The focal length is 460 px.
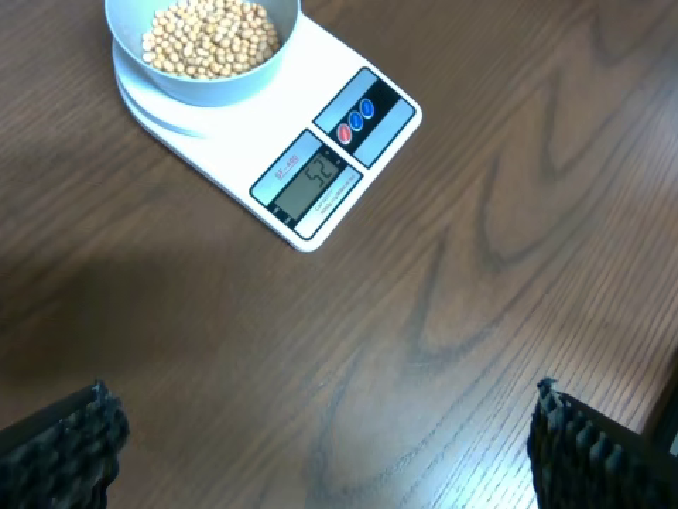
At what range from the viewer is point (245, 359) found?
0.31 m

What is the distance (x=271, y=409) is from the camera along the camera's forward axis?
30.3cm

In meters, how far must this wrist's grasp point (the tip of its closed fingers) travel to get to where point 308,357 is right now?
0.22

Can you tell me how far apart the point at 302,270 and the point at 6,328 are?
0.20m

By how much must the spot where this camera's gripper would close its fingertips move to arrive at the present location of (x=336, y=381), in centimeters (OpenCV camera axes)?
(0.1, 5.3, 21.9)

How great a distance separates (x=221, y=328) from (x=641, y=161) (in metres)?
0.38

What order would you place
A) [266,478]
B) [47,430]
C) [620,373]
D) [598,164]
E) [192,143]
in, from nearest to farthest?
[47,430] < [266,478] < [192,143] < [620,373] < [598,164]

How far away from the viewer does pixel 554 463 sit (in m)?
0.10

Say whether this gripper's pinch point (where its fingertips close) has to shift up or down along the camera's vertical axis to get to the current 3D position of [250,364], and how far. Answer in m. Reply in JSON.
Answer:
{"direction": "down", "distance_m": 0.040}

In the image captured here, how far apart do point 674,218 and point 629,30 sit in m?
0.19

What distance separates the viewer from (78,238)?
316 millimetres

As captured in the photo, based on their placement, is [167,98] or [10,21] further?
[10,21]

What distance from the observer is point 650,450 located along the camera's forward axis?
0.235 feet

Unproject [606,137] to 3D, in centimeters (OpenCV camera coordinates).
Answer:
(23.4, -10.2, 40.2)

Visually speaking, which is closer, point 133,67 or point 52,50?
point 133,67

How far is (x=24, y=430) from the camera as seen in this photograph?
72 millimetres

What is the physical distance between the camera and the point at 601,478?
7.9 centimetres

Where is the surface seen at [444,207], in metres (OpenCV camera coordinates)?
(0.082, -0.037, 0.362)

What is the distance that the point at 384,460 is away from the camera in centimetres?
30.5

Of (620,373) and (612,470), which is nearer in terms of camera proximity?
(612,470)

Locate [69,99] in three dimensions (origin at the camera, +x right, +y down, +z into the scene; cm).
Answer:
(-20.6, -11.8, 34.4)

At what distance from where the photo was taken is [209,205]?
13.22 inches

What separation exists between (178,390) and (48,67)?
269 mm

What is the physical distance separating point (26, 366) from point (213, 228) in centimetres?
15.0

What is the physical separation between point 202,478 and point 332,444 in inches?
3.34

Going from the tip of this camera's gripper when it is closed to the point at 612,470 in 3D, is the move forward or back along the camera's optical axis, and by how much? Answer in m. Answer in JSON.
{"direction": "back", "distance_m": 0.019}

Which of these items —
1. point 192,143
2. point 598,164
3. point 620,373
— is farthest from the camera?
point 598,164
